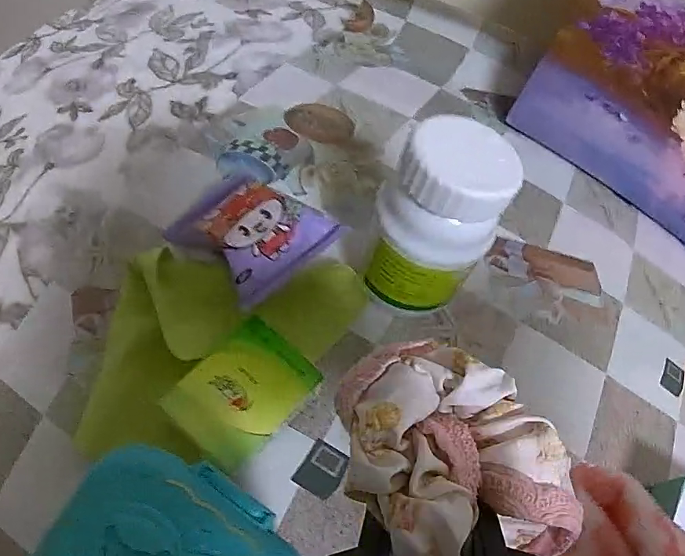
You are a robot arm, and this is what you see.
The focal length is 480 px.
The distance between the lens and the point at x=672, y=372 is 27 cm.
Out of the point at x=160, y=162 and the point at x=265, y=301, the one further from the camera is the point at x=160, y=162.
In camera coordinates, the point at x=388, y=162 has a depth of 33 cm.
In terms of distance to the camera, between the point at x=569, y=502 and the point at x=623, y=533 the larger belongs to the point at x=623, y=533.
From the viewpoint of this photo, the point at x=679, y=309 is 31 cm away.
